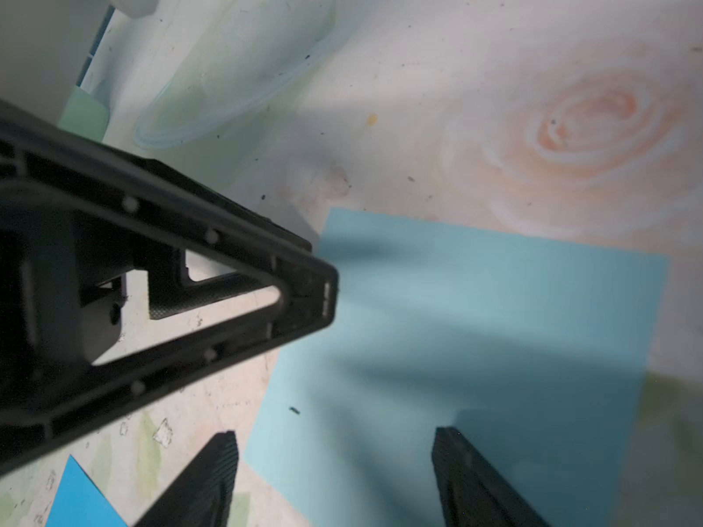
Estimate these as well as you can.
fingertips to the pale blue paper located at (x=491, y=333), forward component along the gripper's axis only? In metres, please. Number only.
0.020
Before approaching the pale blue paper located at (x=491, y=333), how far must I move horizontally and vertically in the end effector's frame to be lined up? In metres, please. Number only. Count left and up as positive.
(-0.055, 0.025)
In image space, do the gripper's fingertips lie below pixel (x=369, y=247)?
yes
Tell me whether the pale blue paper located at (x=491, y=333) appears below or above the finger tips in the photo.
above
